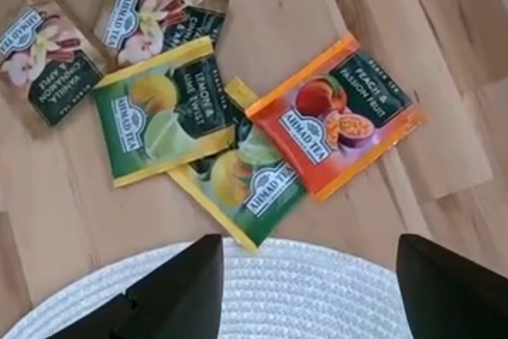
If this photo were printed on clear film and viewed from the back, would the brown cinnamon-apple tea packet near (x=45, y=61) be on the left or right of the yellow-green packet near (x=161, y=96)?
Right.

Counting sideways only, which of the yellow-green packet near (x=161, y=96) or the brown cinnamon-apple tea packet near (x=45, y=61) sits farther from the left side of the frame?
The yellow-green packet.

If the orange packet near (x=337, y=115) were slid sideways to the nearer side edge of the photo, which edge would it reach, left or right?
Right.

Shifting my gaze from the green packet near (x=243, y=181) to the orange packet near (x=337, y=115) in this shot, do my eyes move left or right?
Right.

